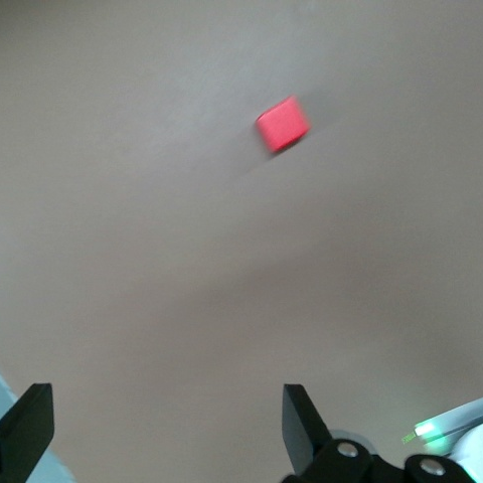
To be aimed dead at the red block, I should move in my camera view up.
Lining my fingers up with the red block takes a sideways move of 12.7 cm to the right.
